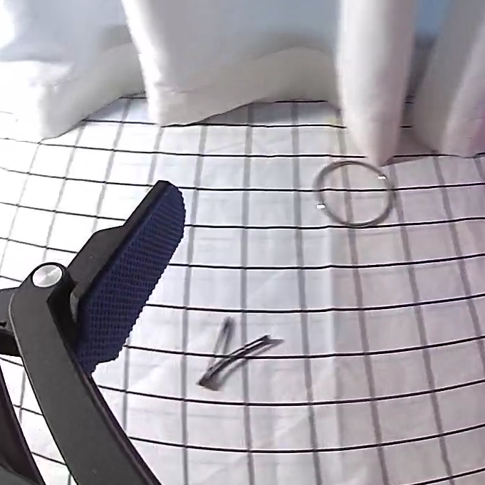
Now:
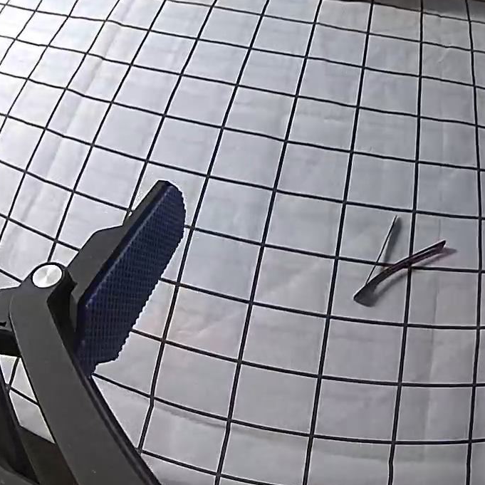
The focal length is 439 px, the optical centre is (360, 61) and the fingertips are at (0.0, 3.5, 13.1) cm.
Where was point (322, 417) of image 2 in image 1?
[192, 478]
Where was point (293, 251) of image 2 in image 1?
[152, 350]
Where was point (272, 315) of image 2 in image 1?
[142, 400]
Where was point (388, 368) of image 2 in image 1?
[238, 438]
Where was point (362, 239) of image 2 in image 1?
[203, 337]
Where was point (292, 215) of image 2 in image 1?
[147, 321]
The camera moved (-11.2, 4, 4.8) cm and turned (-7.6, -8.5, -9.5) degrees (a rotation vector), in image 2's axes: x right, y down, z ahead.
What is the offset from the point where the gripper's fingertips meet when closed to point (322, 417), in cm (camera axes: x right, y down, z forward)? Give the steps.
In image 1: (192, 478)
Lens distortion: too large to triangulate
Estimated depth ~ 19.4 cm
Right of the camera ~ -2.2 cm
Down from the camera ~ 21.0 cm
From the fingertips = (right, down, depth) - fingertips = (-2.2, 21.0, 19.4) - (0.0, 3.5, 13.1) = (-2.2, 17.5, 6.3) cm
Would closing now pinch that exact spot? no
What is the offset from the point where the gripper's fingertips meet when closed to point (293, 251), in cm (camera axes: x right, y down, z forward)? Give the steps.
In image 1: (152, 350)
Lens distortion: too large to triangulate
Estimated depth ~ 26.2 cm
Right of the camera ~ -4.3 cm
Down from the camera ~ 12.3 cm
From the fingertips = (right, down, depth) - fingertips = (-4.3, 12.3, 26.2) - (0.0, 3.5, 13.1) = (-4.3, 8.8, 13.1) cm
Would closing now pinch that exact spot? no
